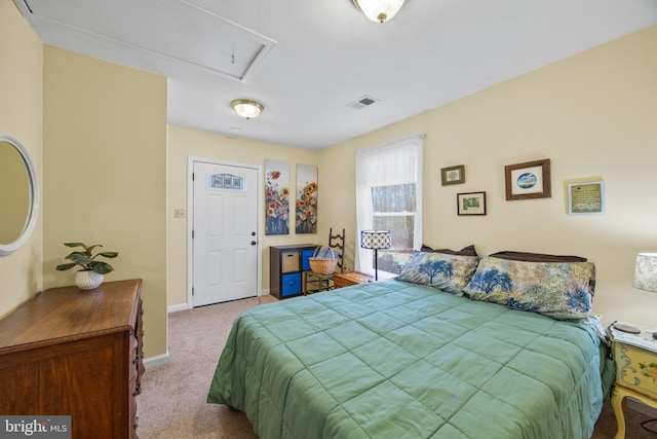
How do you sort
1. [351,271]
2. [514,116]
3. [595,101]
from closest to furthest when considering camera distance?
[595,101], [514,116], [351,271]

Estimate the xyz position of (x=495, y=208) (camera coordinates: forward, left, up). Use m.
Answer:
(2.39, -1.59, 0.11)

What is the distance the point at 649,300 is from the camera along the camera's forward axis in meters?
1.65

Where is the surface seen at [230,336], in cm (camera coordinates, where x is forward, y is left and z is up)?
(169, 66, -79)

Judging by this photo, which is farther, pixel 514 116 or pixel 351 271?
pixel 351 271

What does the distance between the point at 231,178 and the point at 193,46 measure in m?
2.24

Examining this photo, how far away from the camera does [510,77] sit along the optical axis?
2.24 m

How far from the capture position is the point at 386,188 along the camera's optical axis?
343cm

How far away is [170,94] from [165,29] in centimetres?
103

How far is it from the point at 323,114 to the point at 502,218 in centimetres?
222

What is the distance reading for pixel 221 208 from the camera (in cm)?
384

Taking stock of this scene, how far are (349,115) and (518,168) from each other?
6.08 feet

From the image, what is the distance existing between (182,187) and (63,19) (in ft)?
7.05

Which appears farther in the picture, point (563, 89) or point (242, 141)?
point (242, 141)

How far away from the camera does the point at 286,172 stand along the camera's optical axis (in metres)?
4.42

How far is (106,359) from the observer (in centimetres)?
116

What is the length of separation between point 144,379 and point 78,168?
1770mm

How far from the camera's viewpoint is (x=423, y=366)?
116 centimetres

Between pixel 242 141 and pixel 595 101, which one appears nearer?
pixel 595 101

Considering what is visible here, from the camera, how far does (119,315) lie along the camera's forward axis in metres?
1.33

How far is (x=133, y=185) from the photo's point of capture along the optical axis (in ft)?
7.05

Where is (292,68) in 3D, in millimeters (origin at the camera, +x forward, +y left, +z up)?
(2104, 306, 1266)

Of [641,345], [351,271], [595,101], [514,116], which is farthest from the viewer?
[351,271]
